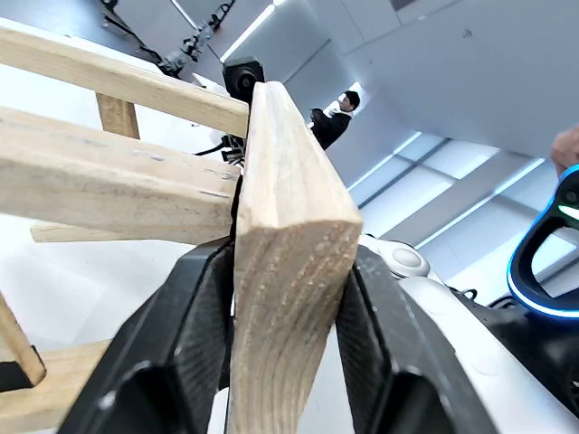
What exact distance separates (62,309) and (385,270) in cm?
34.9

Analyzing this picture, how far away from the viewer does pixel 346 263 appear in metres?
0.070

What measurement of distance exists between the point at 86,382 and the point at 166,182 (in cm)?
6.4

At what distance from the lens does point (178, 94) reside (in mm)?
174

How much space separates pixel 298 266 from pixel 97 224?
7.5cm

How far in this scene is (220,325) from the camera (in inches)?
2.88

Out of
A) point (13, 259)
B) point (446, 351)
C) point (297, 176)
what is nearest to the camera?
point (446, 351)

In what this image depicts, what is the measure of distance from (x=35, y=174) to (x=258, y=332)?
84 mm

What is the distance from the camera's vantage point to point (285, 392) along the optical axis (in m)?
0.085

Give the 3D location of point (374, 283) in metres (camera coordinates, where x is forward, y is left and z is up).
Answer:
(0.065, -0.020, -0.012)

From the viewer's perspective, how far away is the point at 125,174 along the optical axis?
3.63 inches

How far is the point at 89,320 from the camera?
0.994ft

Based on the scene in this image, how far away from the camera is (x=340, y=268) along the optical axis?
7.0 centimetres

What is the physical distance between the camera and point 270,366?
8.0 cm

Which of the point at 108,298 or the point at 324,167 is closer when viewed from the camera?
the point at 324,167

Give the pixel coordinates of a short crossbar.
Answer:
(118, 117)

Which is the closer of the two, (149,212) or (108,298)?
(149,212)

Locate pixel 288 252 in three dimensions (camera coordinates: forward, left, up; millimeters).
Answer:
(66, 0, -5)
